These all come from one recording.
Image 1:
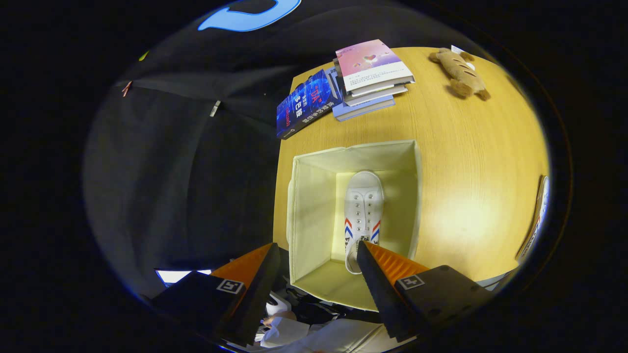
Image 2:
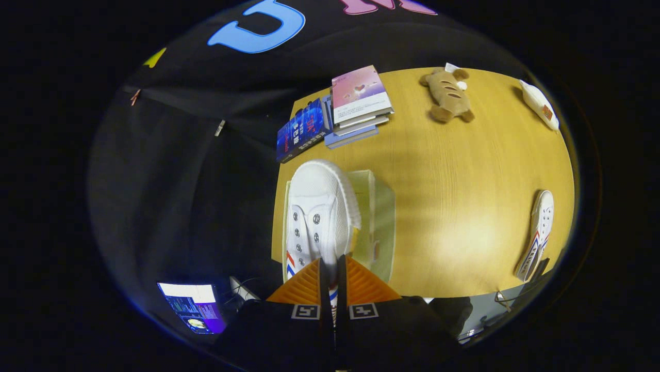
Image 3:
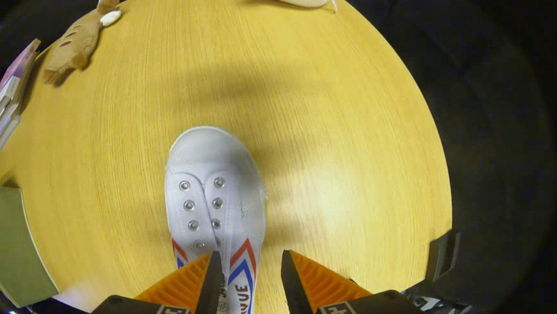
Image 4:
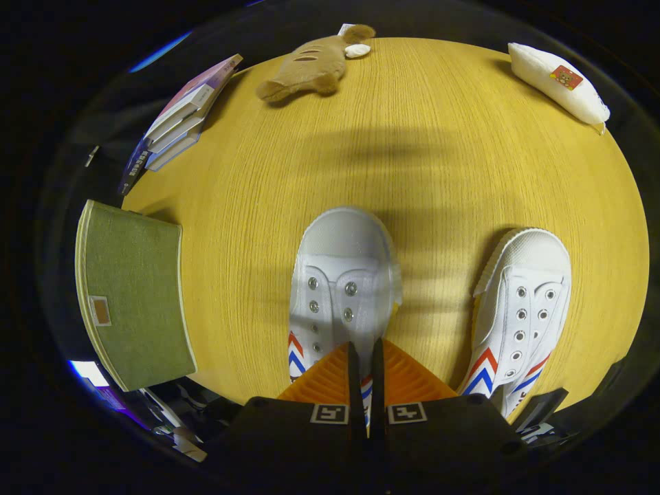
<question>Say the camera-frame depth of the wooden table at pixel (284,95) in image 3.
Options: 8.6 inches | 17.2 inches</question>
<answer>8.6 inches</answer>
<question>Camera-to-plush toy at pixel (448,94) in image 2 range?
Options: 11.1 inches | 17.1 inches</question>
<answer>11.1 inches</answer>
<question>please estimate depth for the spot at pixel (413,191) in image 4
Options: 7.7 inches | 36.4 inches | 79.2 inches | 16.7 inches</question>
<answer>7.7 inches</answer>
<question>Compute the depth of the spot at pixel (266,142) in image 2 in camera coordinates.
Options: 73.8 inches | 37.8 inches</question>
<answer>37.8 inches</answer>
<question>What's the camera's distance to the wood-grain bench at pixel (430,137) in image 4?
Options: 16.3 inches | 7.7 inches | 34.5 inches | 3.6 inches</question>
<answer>7.7 inches</answer>
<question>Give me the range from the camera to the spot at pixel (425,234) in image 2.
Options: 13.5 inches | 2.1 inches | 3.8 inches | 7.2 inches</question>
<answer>13.5 inches</answer>
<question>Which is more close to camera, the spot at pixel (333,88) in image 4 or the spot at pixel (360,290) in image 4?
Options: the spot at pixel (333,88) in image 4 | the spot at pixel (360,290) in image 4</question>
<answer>the spot at pixel (360,290) in image 4</answer>
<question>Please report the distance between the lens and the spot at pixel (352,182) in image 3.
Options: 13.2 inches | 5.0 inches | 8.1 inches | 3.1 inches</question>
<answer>8.1 inches</answer>
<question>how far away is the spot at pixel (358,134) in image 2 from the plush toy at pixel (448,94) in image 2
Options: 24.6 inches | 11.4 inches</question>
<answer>11.4 inches</answer>
